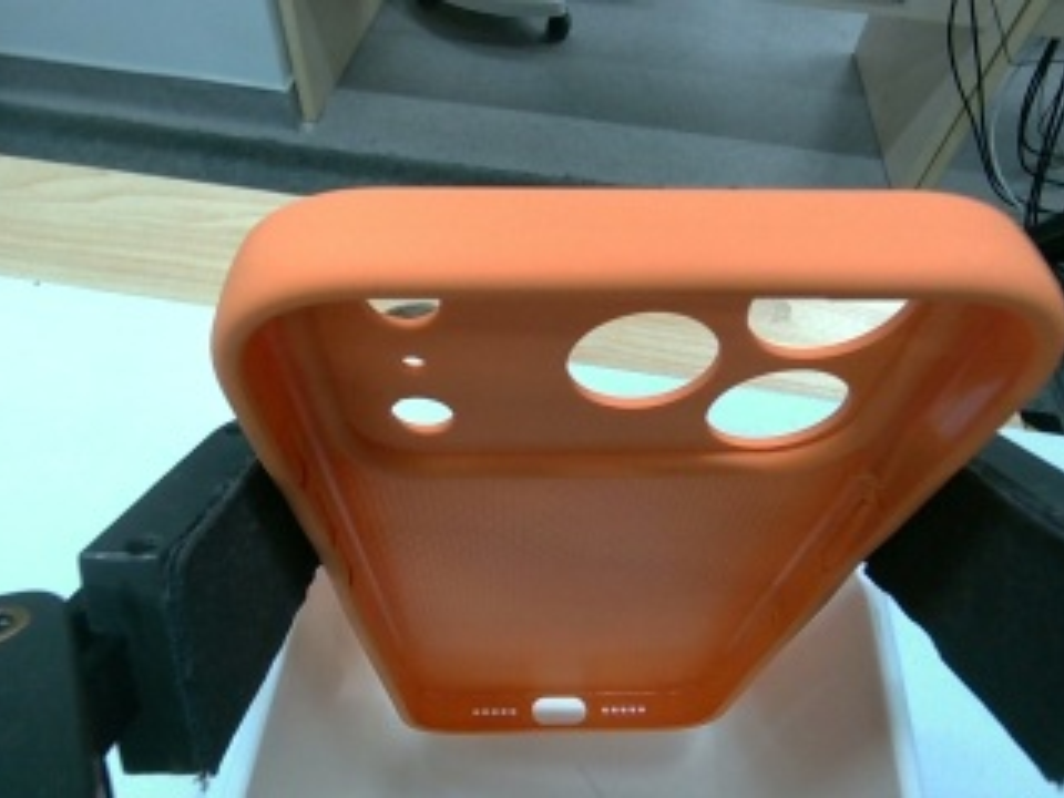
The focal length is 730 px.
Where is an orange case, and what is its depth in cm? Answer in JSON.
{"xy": [583, 553], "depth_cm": 9.9}
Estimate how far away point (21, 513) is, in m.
0.222
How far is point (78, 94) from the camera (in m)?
1.422
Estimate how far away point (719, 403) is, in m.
0.262
